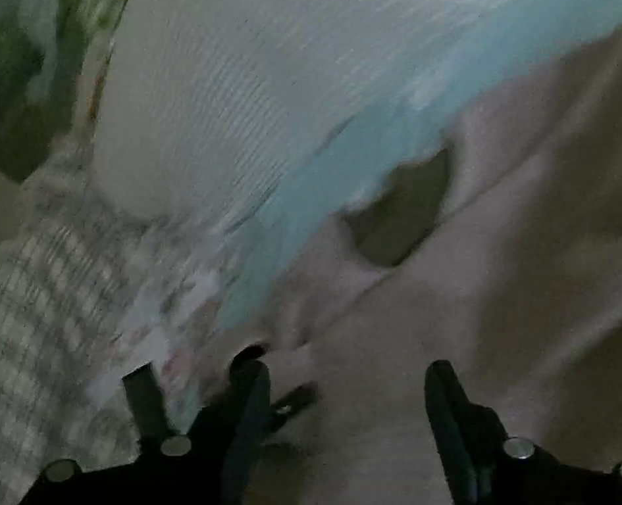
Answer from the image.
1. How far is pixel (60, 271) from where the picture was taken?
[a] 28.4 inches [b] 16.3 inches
a
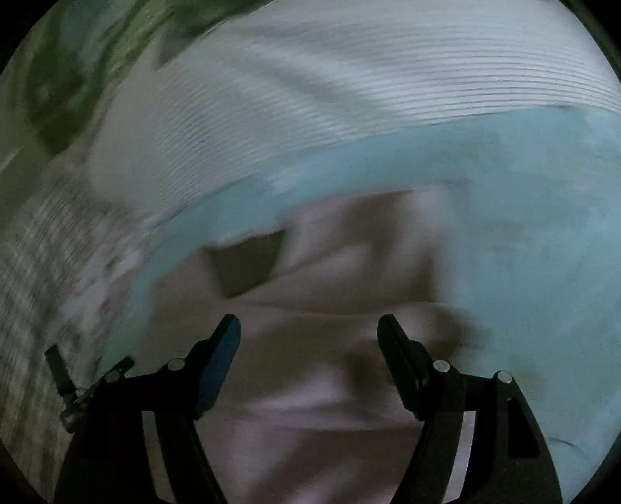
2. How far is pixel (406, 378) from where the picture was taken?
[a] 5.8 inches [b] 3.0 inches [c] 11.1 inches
b
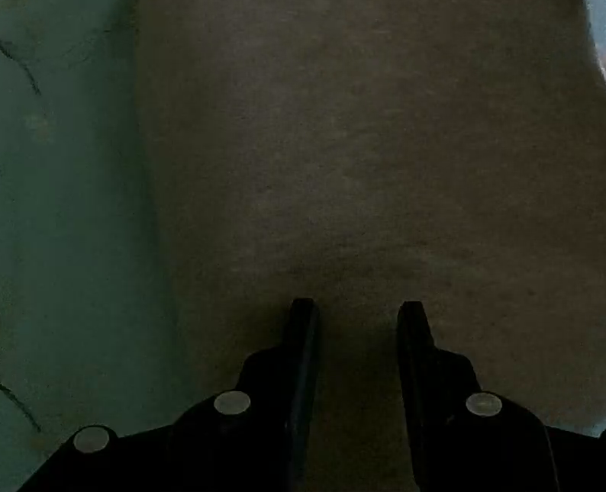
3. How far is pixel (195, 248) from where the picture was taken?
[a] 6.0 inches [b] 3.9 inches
a
